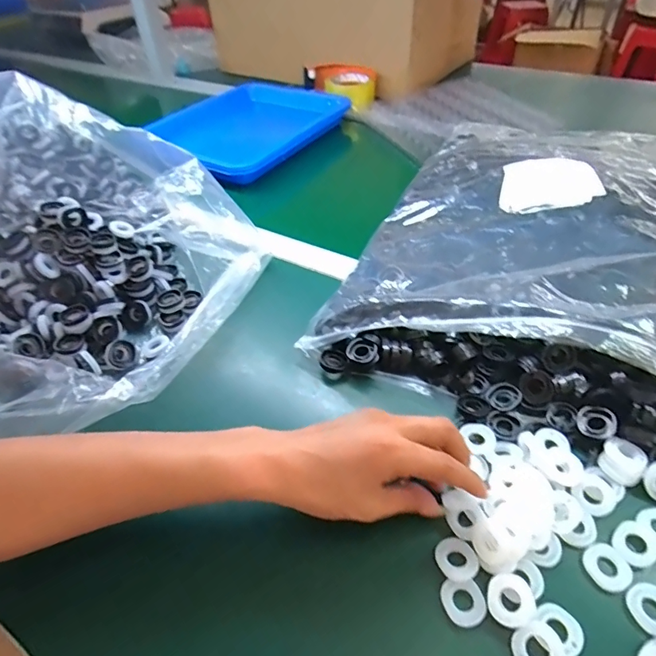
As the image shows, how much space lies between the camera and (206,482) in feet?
0.934

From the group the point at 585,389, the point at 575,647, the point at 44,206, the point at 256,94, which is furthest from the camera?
the point at 256,94

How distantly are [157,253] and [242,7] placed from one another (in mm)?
893

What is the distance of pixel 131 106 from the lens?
1.202m

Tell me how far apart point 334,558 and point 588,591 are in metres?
0.162

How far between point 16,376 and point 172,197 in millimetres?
232

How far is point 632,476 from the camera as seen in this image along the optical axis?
0.323m

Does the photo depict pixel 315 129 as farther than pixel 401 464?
Yes

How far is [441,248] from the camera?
0.446m

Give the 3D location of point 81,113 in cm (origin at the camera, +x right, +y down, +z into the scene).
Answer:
(-27.2, -23.6, 50.0)

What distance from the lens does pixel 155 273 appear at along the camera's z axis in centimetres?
48.6

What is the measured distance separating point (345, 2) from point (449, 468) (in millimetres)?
1304

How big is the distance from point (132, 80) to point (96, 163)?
2.029 ft

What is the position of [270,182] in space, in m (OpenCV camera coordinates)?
(-0.091, -0.230, 0.719)

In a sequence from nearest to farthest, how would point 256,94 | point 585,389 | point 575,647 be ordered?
point 575,647, point 585,389, point 256,94

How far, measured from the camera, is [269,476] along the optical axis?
0.282m

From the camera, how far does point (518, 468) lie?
0.329 m

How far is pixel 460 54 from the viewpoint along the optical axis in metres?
0.998

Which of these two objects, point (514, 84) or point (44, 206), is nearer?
point (44, 206)

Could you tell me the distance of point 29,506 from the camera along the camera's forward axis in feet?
0.884

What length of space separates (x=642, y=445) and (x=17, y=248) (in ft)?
1.957

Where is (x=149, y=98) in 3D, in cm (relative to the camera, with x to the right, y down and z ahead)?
(-45.2, -58.2, 115.5)
